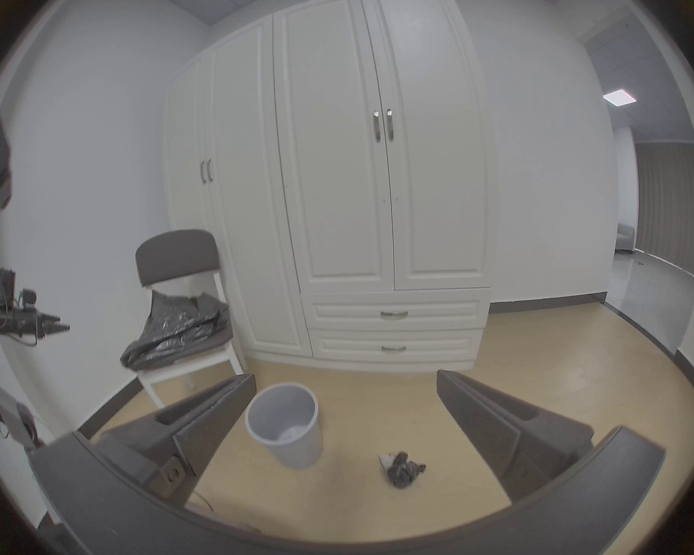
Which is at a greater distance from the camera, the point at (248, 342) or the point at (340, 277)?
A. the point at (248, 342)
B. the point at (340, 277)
A.
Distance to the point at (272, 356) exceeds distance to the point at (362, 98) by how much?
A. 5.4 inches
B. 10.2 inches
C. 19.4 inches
C.
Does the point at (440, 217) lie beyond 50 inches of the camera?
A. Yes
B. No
B.
